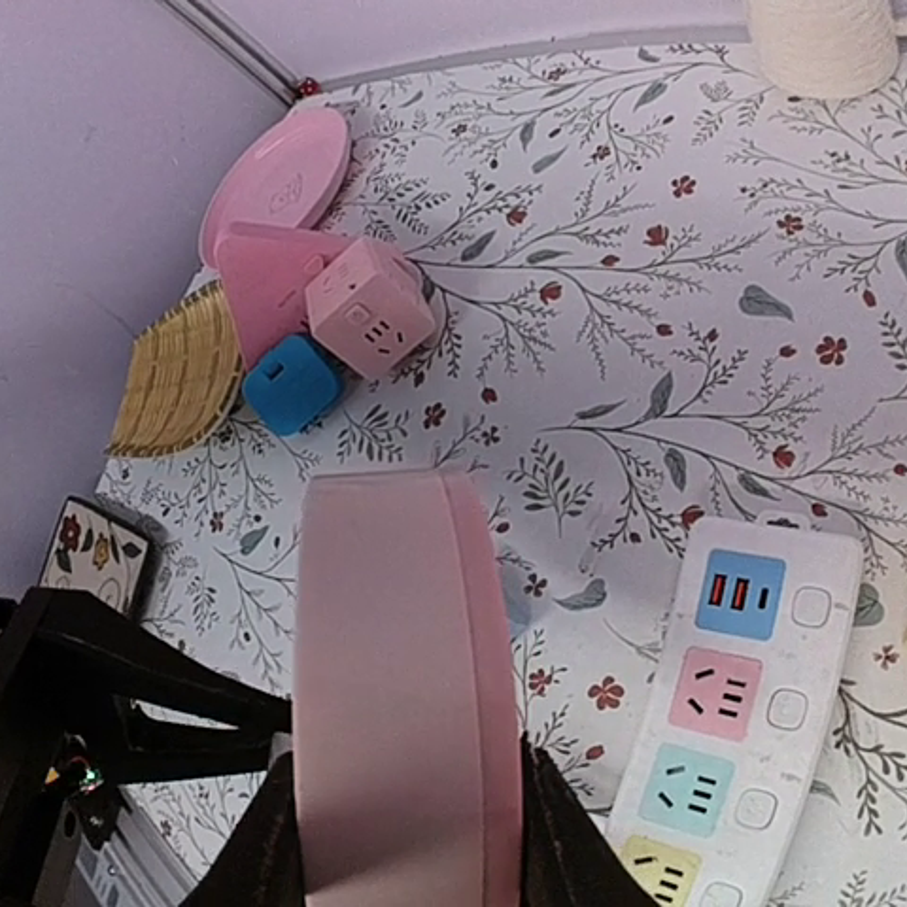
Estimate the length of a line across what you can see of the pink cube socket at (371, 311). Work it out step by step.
Actual span ≈ 7.7 cm
Opposite edges: (327, 267), (410, 350)
Span in pixels = √((410 − 327)² + (350 − 267)²) = 117 px
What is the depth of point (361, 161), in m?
0.55
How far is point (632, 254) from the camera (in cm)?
35.4
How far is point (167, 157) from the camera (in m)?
0.66
